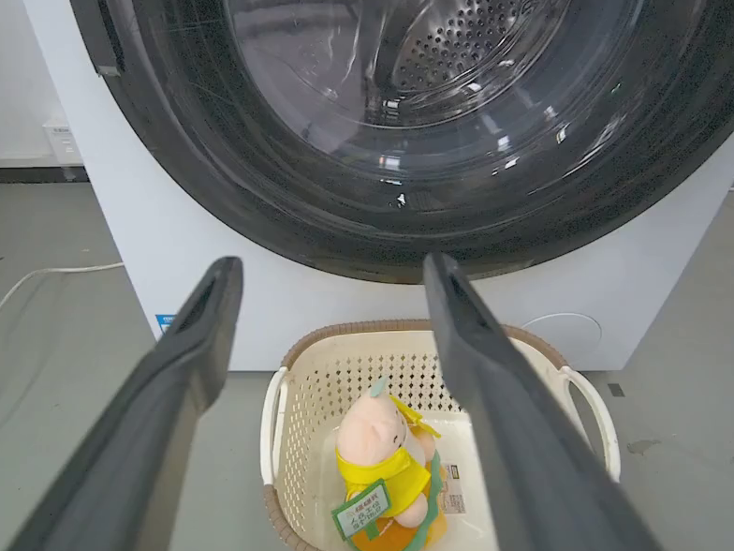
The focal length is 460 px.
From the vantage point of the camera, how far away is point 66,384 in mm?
639

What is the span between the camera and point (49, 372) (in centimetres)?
65.6

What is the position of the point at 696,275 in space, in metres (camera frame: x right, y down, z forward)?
(0.569, 0.001, 0.809)

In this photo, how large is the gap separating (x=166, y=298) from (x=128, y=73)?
27.3cm

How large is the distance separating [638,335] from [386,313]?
31.7cm

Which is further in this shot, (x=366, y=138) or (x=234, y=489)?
(x=234, y=489)

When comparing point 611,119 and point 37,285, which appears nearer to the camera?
point 611,119

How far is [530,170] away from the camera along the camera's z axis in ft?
1.264

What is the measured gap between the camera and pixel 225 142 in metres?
0.362

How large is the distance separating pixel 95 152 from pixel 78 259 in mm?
557

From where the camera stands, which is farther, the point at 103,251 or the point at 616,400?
the point at 103,251

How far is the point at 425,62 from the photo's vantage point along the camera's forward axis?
39.3 centimetres

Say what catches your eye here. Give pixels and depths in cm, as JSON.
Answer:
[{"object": "door", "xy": [405, 216], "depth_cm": 40.2}]

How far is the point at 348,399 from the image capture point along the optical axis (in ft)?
1.856

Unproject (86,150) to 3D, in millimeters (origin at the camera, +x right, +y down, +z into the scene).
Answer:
(-253, -112, 390)

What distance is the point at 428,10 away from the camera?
0.365m

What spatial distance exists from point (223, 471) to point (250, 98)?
1.408 ft

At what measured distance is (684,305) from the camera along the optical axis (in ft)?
2.492
